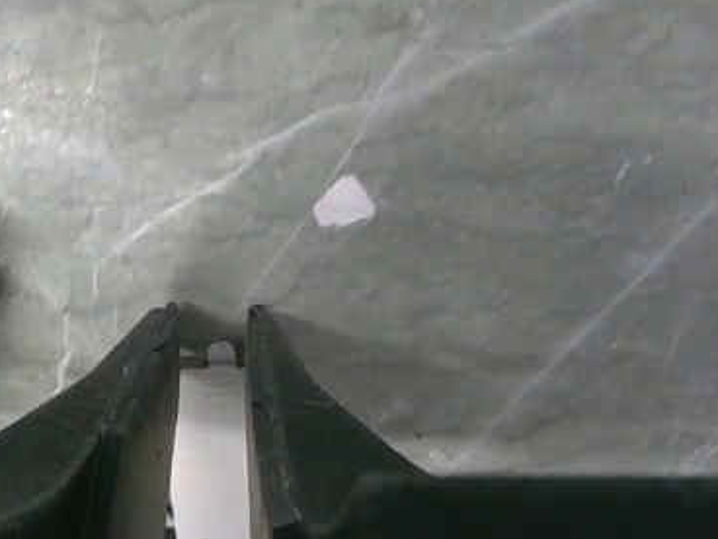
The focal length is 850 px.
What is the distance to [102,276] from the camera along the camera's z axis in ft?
0.48

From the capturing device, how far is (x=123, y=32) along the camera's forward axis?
0.13m

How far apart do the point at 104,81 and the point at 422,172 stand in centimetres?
5.3

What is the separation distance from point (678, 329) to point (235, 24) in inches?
3.55

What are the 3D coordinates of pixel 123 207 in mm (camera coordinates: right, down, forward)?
(-40, -10, 141)

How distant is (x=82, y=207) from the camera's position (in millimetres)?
141

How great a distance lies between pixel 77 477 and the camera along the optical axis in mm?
76

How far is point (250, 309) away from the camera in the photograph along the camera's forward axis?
147 mm

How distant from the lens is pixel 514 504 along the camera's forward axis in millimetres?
34

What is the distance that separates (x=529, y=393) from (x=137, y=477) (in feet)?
0.28

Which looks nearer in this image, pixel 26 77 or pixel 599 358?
pixel 26 77

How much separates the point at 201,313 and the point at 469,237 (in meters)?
0.05

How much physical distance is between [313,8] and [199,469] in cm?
9.3

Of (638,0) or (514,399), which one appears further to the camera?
(514,399)

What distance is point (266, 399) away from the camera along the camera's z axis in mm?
101

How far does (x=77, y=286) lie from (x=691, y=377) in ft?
0.36

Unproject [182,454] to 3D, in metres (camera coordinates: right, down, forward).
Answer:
(-0.035, 0.036, 0.166)

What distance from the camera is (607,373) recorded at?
0.514 ft

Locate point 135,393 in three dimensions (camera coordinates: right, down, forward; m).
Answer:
(-0.027, 0.015, 0.101)

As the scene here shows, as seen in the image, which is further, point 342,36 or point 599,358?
point 599,358

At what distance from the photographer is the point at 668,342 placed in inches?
6.06
